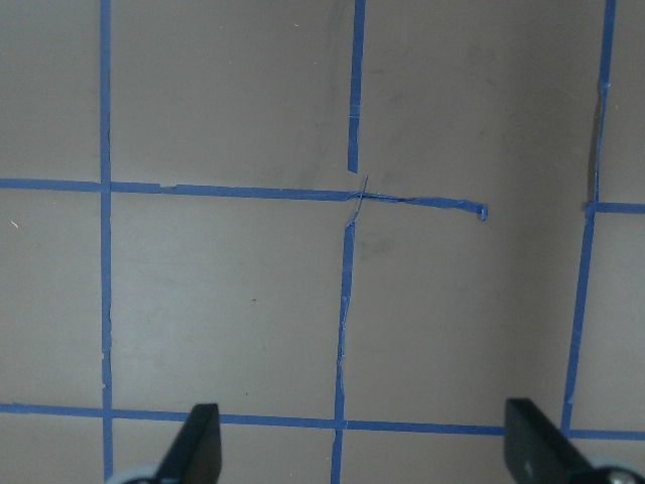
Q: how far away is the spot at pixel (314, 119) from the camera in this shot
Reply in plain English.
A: The spot at pixel (314, 119) has a depth from the camera of 17.8 in.
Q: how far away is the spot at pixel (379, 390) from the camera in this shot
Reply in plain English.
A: The spot at pixel (379, 390) has a depth from the camera of 19.1 in.
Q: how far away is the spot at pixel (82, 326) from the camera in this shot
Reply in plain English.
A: The spot at pixel (82, 326) has a depth from the camera of 18.9 in.
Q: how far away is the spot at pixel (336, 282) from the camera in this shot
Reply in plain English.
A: The spot at pixel (336, 282) has a depth from the camera of 18.6 in.
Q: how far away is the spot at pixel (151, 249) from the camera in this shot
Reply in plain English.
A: The spot at pixel (151, 249) has a depth from the camera of 18.5 in.
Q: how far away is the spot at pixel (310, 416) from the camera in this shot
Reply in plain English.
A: The spot at pixel (310, 416) has a depth from the camera of 19.3 in.
